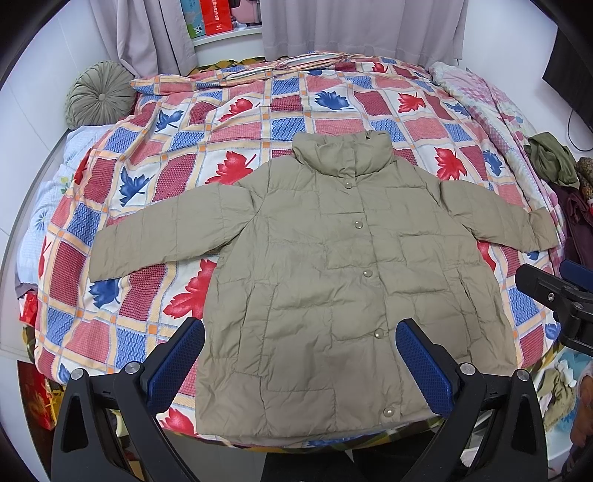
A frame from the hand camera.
i need the depth for pixel 411,263
In inches, please. Answer in a sentence.
Answer: Pixel 411,263 lies at roughly 15.1 inches from the camera.
I need to know: is pixel 262,80 over 10 inches from the camera? Return a boolean.
Answer: True
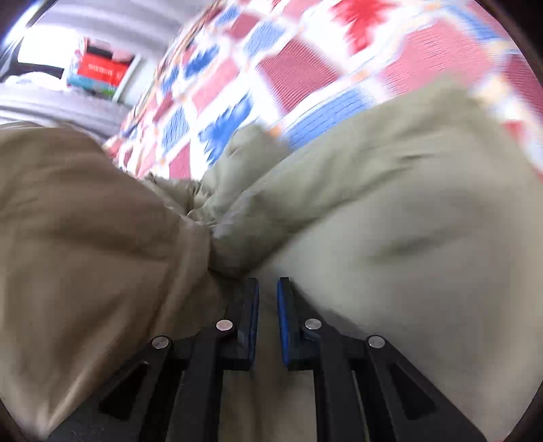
i need the depth for pixel 432,233
In inches, please. Answer in a sentence.
Answer: Pixel 432,233 lies at roughly 3.8 inches from the camera.
I need to know: is pixel 267,394 over 2 inches from the camera? Return a boolean.
Answer: True
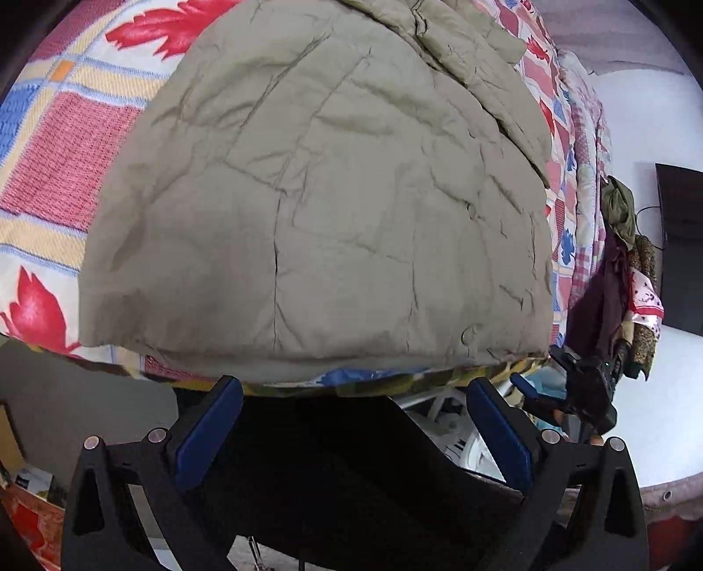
i need the depth for pixel 260,139
In inches, please. Answer in a sentence.
Answer: Pixel 260,139 lies at roughly 5.4 inches from the camera.
I need to know: is pixel 559,313 over 10 inches from the camera? Return a boolean.
Answer: True
